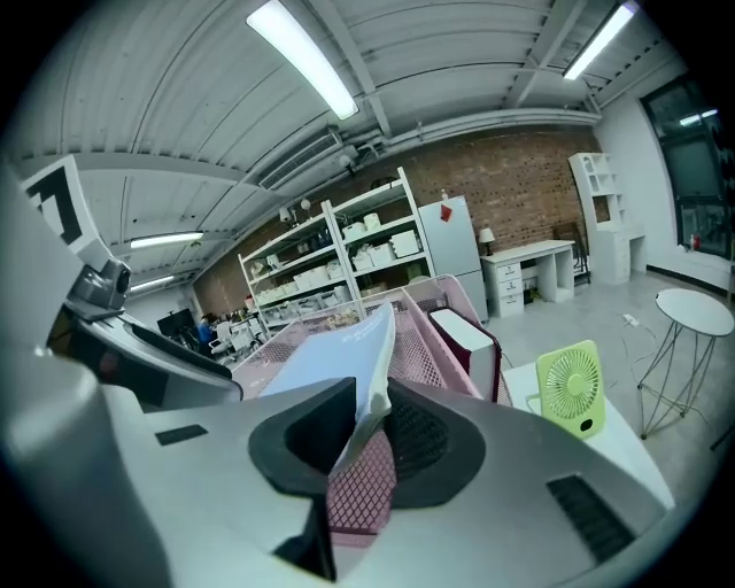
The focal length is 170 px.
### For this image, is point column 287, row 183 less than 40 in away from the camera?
No

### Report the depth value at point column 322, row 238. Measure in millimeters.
2187 mm from the camera.

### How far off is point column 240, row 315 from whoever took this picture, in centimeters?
The depth is 355.2 cm.

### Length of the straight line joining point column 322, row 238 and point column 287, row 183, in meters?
1.036 m

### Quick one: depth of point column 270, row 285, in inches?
Maybe 128.6 in.

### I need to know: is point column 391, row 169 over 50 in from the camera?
Yes

